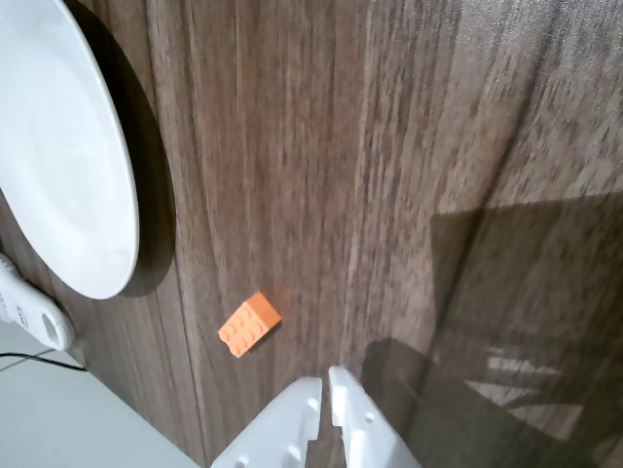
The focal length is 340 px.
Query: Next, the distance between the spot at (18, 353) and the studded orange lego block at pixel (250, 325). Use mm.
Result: approx 298 millimeters
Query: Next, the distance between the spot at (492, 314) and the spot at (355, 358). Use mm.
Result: approx 51 millimeters
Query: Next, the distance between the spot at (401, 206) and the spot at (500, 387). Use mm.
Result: approx 60 millimeters
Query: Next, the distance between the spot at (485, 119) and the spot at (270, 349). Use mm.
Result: approx 119 millimeters
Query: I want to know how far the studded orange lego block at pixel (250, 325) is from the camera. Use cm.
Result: Roughly 14.5 centimeters from the viewpoint.
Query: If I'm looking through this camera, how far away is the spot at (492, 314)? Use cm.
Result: About 9.4 centimeters.
